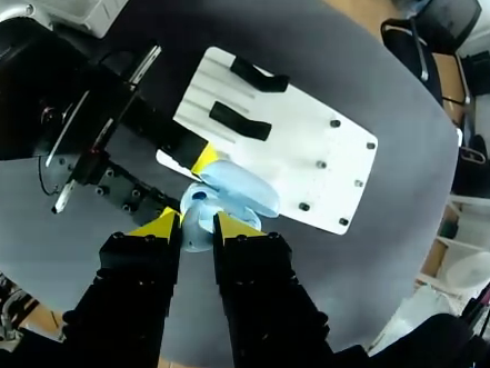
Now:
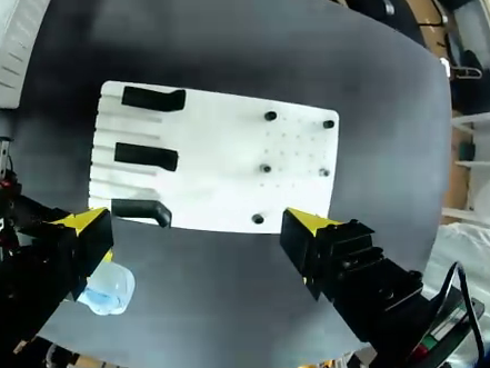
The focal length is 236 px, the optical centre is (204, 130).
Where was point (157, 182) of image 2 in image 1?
[234, 150]
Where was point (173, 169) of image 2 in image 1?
[263, 139]
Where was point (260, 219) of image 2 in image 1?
[306, 207]
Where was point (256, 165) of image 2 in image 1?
[316, 159]
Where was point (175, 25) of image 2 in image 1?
[278, 24]
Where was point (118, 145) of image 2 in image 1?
[217, 103]
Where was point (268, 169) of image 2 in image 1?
[324, 166]
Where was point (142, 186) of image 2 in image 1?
[219, 149]
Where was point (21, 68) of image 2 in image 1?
[121, 4]
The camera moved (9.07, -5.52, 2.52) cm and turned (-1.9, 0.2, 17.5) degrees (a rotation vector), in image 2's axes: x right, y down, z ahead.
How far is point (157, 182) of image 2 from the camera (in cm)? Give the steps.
In image 1: (234, 150)
Lens distortion: small
Corrected for the turn = (234, 150) rotated by (1.9, -0.2, -17.5) degrees = (237, 132)
Shift in x = 237 − 157 = 80 px
Pixels from centre = 237 − 204 = 33 px
Depth = (focal length × move right − pixels from centre × move ahead) ÷ shift = (236 × 9.07 − 33 × 2.52) ÷ 80 = (2140.52 − 83.16) ÷ 80 = 2057.36 ÷ 80 = 25.7 cm
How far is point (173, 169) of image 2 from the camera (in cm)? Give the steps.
In image 1: (263, 139)
Lens distortion: small
Corrected for the turn = (263, 139) rotated by (1.9, -0.2, -17.5) degrees = (261, 113)
Shift in x = 261 − 173 = 88 px
Pixels from centre = 261 − 204 = 57 px
Depth = (focal length × move right − pixels from centre × move ahead) ÷ shift = (236 × 9.07 − 57 × 2.52) ÷ 88 = (2140.52 − 143.64) ÷ 88 = 1996.88 ÷ 88 = 22.7 cm
